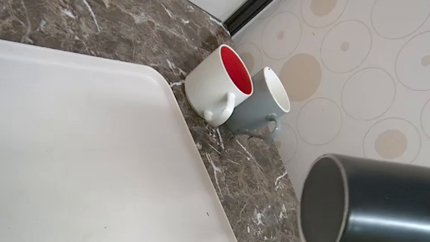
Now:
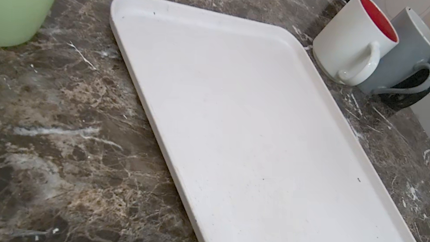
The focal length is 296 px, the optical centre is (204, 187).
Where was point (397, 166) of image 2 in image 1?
[249, 195]
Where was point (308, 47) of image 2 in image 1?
[180, 83]
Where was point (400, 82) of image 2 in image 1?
[256, 127]
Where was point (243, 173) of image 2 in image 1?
[82, 225]
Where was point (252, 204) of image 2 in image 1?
out of view
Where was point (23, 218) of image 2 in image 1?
out of view
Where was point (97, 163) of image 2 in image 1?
out of view
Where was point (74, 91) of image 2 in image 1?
out of view
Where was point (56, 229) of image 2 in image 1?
out of view
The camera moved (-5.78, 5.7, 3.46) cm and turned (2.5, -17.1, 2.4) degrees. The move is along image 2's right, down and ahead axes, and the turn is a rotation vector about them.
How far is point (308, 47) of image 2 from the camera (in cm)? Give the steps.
In image 1: (180, 83)
Lens distortion: small, but non-square pixels can throw off triangulation
Estimated depth ≈ 44.2 cm
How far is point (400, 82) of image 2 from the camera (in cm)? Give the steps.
In image 1: (256, 127)
Lens distortion: small, but non-square pixels can throw off triangulation
Estimated depth ≈ 44.3 cm
